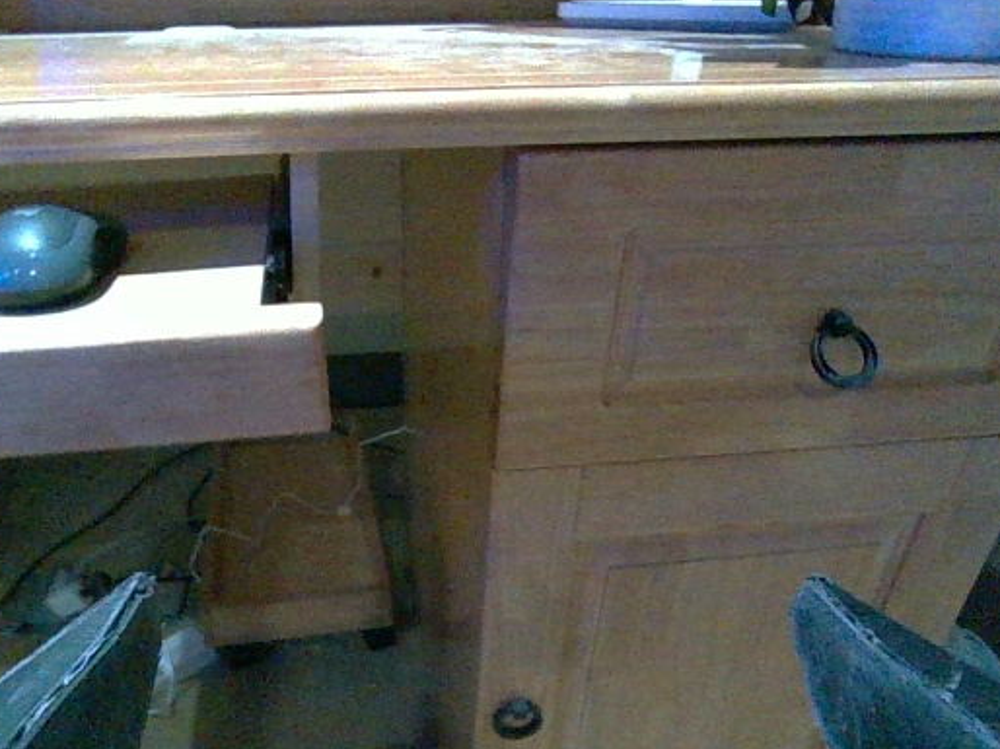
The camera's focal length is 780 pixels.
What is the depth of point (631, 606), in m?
0.57
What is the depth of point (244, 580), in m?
1.05
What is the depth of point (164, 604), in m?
1.17
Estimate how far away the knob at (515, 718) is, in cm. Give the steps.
Physical span: about 4.0 cm
Opposite edges: (495, 729), (539, 707)
Span in pixels = sqrt((539 - 495)^2 + (729 - 707)^2) = 49 px
Depth = focal length * physical span / span in pixels = 780 * 4.0 / 49 = 63.7 cm
